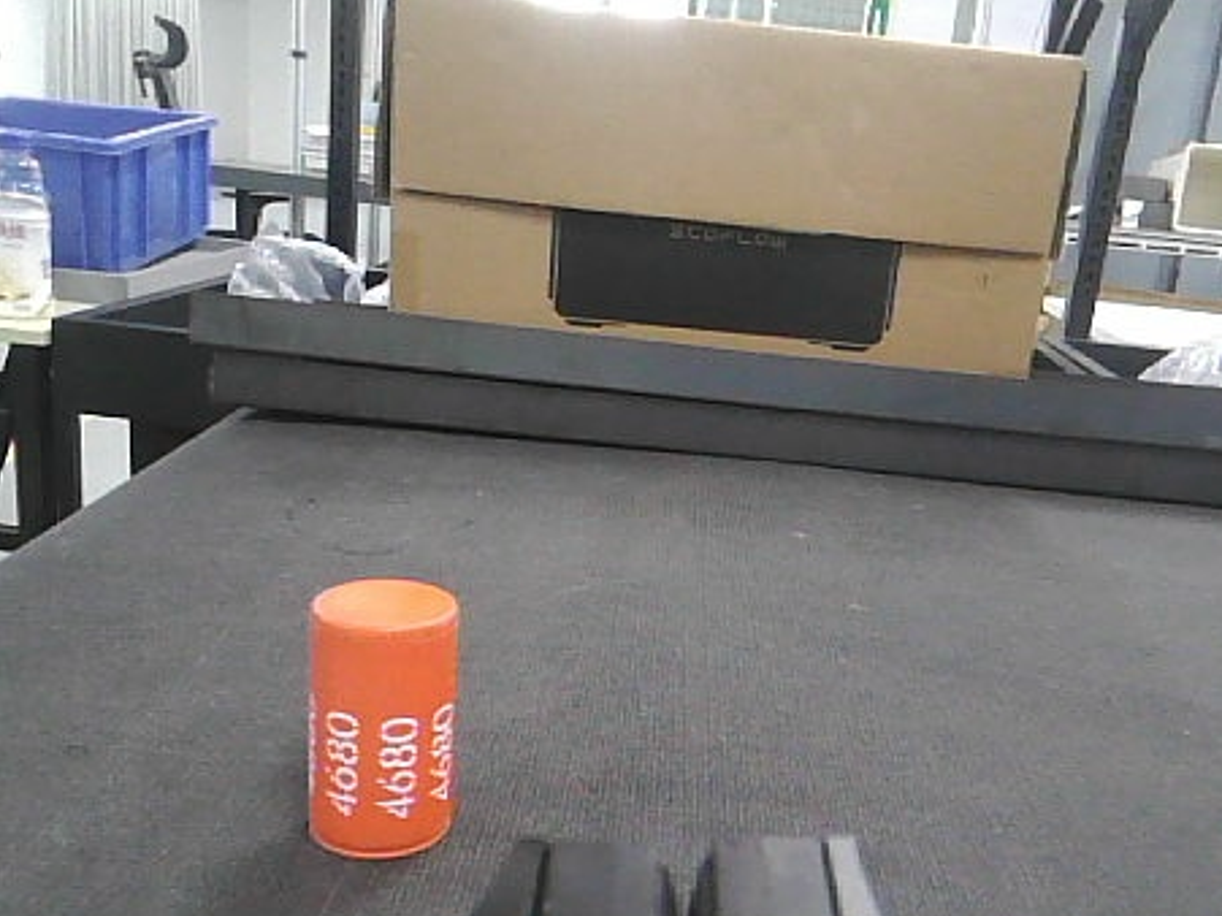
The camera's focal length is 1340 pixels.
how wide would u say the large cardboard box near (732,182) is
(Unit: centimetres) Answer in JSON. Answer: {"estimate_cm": 21.7}
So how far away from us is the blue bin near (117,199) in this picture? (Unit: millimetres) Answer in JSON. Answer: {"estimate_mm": 1545}
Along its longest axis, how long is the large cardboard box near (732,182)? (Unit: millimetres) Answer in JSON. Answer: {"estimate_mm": 465}
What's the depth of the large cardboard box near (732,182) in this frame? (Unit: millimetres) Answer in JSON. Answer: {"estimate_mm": 919}
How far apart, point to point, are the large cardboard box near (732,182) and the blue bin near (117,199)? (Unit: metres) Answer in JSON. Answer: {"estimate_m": 0.930}
